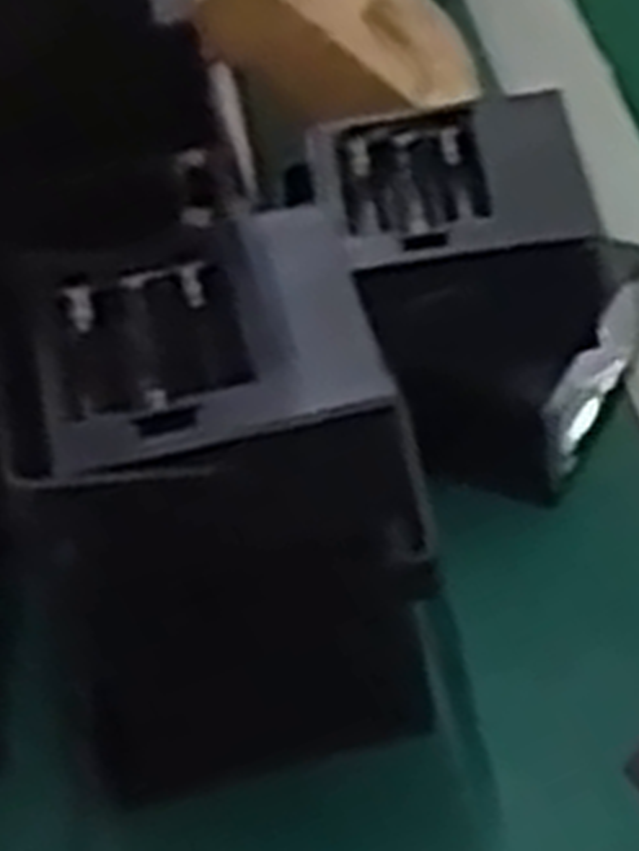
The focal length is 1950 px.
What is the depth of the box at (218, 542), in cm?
51.6
